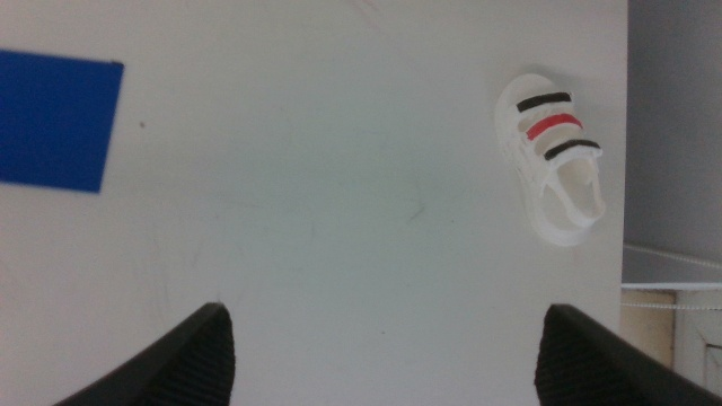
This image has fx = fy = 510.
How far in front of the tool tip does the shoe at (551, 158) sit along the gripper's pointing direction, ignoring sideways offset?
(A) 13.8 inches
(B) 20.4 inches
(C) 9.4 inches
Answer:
(C) 9.4 inches
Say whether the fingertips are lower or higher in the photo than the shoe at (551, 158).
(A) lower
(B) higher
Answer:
(A) lower
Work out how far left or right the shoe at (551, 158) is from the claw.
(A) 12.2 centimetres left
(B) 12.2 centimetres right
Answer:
(B) 12.2 centimetres right
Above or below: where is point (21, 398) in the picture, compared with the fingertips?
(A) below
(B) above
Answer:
(A) below
